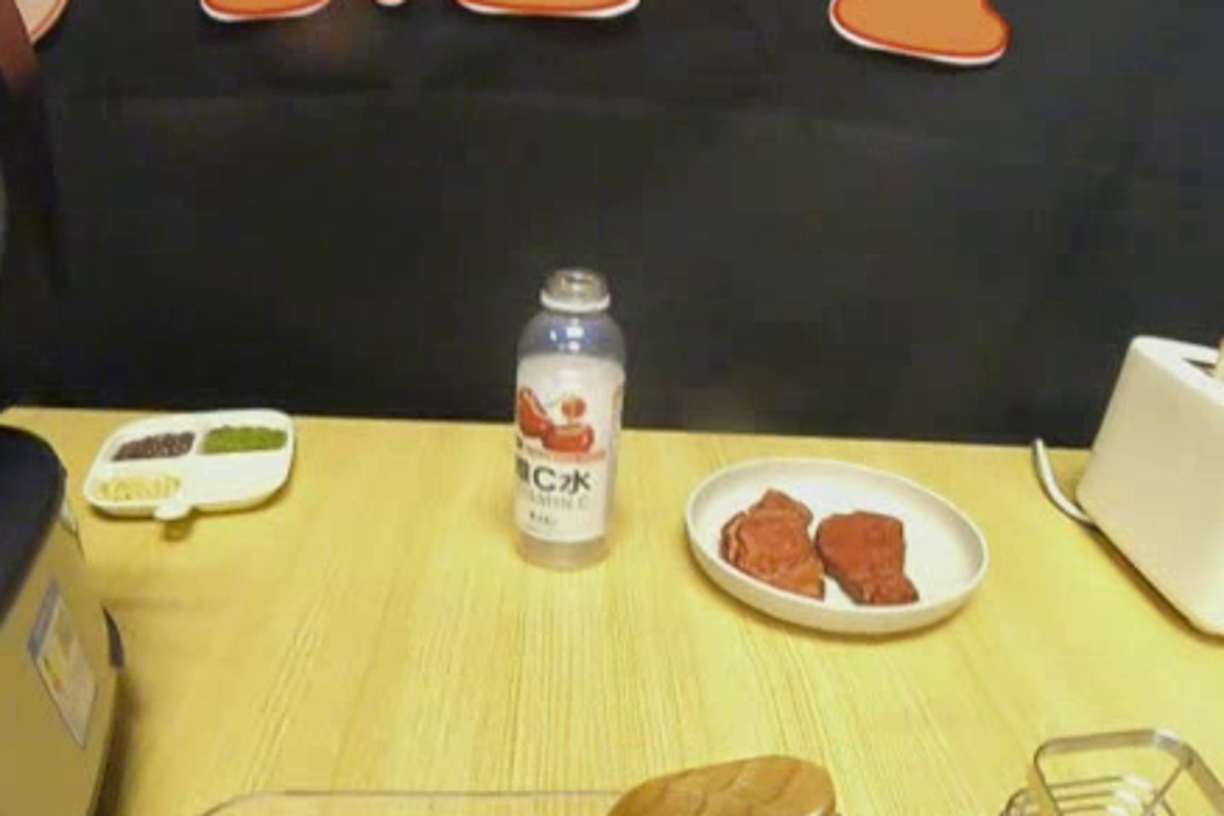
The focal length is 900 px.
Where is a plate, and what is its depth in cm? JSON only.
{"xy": [945, 557], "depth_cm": 59.1}
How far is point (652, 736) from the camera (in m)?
0.43
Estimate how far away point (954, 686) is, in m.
0.47
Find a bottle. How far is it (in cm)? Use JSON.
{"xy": [574, 353], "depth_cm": 52.0}
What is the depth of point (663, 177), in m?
0.71
